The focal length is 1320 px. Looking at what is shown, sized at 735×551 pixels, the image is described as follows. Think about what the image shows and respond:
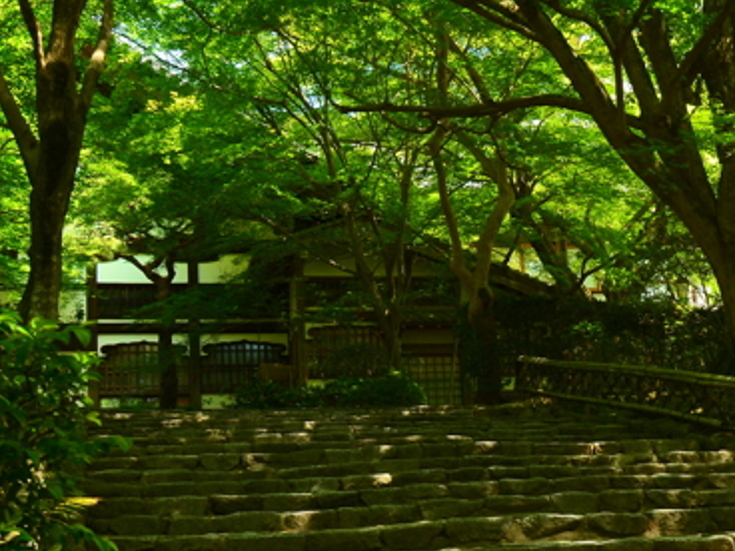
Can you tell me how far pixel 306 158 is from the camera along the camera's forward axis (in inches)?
819

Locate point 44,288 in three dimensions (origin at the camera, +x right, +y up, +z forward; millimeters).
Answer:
(-2021, -108, 9061)

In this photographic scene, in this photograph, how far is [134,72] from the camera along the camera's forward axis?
18.1 m

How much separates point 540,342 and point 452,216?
251cm

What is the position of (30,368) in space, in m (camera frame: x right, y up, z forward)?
(-1.12, -0.33, 4.78)

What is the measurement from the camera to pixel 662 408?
556 inches

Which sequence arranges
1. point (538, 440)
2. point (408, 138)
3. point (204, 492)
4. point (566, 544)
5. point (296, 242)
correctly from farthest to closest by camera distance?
point (296, 242)
point (408, 138)
point (538, 440)
point (204, 492)
point (566, 544)

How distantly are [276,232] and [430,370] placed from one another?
4282mm

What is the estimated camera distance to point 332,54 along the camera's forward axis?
1946 cm

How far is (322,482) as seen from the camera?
10.2 metres

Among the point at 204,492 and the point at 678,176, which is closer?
the point at 204,492

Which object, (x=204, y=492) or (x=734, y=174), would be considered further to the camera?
(x=734, y=174)

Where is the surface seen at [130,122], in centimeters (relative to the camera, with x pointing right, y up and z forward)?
(-310, 202, 1910)

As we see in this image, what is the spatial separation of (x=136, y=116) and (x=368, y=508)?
1089cm

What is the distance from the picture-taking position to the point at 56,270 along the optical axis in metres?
9.29

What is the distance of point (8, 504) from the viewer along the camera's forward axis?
15.1ft

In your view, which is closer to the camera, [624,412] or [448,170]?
[624,412]

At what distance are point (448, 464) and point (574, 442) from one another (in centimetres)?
176

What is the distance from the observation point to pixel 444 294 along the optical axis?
2529 centimetres

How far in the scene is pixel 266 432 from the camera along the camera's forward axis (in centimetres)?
1396

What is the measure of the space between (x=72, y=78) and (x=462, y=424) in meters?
7.00

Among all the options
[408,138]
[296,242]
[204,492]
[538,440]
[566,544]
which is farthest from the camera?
[296,242]

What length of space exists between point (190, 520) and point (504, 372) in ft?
33.6
